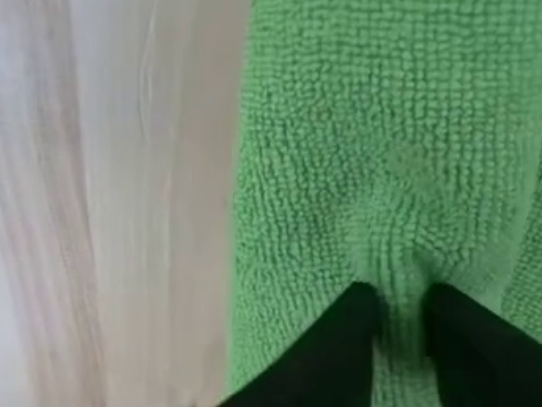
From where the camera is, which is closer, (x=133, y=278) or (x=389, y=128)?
(x=389, y=128)

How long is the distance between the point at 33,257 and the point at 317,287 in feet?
0.31

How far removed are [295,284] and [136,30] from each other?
72 mm

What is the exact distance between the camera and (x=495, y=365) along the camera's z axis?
0.07 metres

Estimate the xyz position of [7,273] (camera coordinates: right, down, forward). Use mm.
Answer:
(-77, 21, 168)

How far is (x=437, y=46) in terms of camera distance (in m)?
0.09

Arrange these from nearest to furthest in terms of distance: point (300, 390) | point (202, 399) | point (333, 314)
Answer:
point (300, 390)
point (333, 314)
point (202, 399)

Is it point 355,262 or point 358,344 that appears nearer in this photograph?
point 358,344

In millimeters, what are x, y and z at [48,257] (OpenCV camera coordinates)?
(-63, 16, 162)

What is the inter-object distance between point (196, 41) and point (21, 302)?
9.9cm

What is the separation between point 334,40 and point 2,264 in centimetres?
12.6

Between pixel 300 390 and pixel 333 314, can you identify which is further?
pixel 333 314

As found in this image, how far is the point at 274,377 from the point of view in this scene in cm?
6.7

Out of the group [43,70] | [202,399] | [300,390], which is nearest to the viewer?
[300,390]

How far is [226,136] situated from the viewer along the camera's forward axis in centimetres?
13.4

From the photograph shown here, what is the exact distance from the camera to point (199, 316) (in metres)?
0.15

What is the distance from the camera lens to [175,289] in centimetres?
15.3

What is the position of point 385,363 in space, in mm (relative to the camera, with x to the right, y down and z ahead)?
(23, 32, 99)

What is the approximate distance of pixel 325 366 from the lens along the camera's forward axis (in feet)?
0.22

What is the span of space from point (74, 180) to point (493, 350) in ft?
0.39

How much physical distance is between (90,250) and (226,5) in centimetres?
7.9

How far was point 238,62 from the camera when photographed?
0.415ft

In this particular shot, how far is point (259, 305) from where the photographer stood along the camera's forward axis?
115 millimetres
